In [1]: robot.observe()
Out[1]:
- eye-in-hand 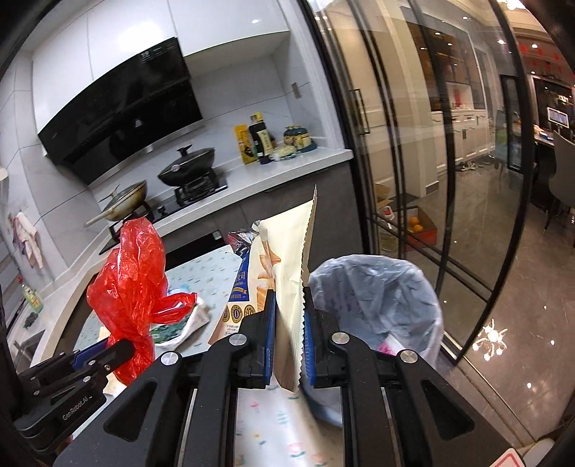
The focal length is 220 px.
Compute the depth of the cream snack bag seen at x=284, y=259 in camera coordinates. 11.8 centimetres
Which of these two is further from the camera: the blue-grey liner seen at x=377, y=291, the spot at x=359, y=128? the spot at x=359, y=128
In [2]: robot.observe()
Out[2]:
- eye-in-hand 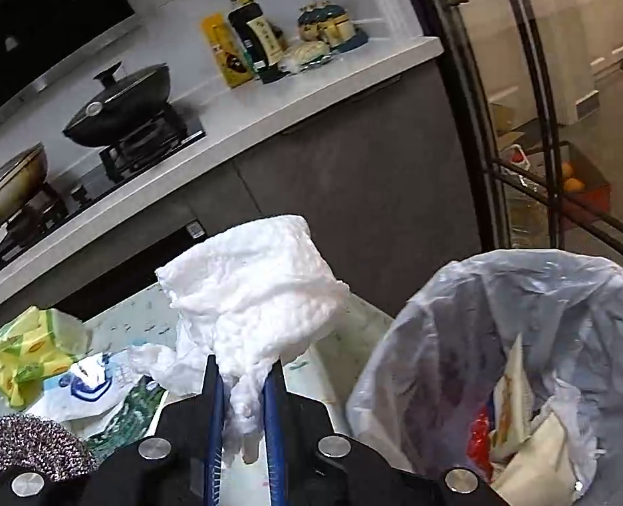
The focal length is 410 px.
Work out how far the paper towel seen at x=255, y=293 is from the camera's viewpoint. 11.7 centimetres
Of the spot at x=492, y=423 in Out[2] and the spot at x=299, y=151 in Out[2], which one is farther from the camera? the spot at x=299, y=151 in Out[2]
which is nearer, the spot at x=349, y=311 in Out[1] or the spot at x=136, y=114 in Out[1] the spot at x=349, y=311 in Out[1]
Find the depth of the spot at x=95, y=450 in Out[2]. 28.8 centimetres
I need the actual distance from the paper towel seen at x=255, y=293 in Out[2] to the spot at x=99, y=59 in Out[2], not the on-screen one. 127.9 centimetres
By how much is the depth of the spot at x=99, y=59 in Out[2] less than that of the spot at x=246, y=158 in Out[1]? 20.1 centimetres
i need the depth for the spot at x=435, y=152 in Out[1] 51.7 centimetres
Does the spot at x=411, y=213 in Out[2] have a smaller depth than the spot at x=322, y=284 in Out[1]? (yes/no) no
